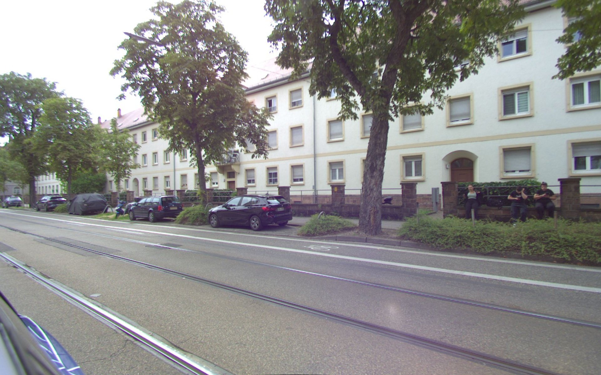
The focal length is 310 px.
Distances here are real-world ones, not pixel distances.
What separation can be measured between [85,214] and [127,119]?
33057mm

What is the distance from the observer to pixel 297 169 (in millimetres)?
24993

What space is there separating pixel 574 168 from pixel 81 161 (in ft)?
115

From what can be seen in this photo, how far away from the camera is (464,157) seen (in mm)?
17945

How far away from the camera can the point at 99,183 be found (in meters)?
47.4

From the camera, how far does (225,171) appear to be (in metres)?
30.4

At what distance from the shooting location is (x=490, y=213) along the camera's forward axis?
37.7 feet

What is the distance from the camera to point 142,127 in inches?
1583

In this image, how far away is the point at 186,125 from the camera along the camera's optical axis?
16300 millimetres

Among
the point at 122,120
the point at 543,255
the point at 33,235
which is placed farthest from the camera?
the point at 122,120

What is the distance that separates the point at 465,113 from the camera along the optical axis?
17.5m

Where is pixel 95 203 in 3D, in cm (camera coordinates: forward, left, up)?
(2478, 1592, -130)

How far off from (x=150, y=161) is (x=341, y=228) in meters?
35.3

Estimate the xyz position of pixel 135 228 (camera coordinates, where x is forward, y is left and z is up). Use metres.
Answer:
(16.10, 8.25, -2.10)

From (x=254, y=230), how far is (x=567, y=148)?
15.0 m

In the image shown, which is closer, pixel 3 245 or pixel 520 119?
pixel 3 245

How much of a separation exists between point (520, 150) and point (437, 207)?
4.85 m

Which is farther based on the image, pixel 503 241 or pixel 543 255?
pixel 503 241

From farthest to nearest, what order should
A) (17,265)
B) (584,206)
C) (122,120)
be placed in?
(122,120) → (584,206) → (17,265)

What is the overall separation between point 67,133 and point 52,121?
1.67 metres

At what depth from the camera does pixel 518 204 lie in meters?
10.9

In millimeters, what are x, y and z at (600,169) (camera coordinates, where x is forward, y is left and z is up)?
(14143, -13814, 747)

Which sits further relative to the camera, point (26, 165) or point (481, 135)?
point (26, 165)
